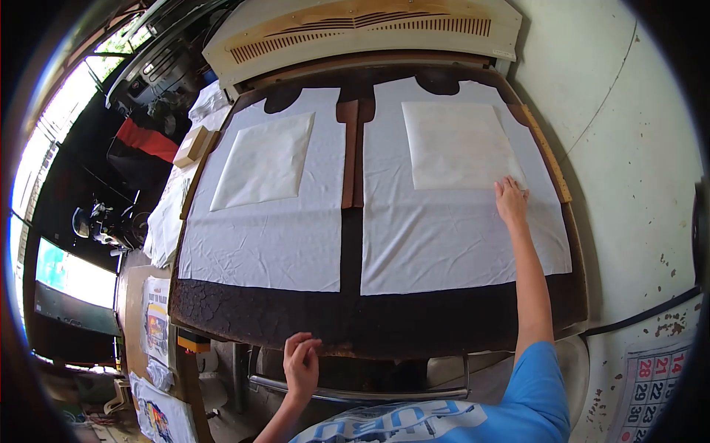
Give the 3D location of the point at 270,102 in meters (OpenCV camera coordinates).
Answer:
(-0.372, -0.541, 0.767)

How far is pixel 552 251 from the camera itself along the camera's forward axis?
1.375 ft

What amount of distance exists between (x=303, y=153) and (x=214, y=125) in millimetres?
1119

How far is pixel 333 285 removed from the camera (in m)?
0.48

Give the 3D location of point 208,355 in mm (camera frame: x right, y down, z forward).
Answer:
(-1173, 933, 1267)

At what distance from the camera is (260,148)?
0.65 m

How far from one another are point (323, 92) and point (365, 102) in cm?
19.3

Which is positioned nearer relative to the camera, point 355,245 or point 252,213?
point 355,245

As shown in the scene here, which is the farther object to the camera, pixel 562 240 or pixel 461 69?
pixel 461 69

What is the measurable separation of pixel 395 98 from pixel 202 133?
1266mm

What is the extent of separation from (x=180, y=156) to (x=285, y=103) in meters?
0.96

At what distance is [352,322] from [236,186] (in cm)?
51.3

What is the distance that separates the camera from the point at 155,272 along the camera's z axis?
80.2cm

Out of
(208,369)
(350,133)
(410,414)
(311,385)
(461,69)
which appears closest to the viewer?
(410,414)

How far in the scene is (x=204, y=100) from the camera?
1249 mm

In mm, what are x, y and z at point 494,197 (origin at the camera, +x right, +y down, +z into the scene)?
(332, -92, 494)

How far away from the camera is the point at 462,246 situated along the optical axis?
1.536ft

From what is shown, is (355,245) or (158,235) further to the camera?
(158,235)

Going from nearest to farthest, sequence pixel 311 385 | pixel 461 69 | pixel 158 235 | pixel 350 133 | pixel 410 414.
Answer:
pixel 410 414 < pixel 311 385 < pixel 350 133 < pixel 461 69 < pixel 158 235

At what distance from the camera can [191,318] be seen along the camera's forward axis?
0.49m

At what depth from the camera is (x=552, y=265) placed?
1.339 feet

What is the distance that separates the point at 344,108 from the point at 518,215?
0.60 meters

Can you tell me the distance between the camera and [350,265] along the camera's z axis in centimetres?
48.9
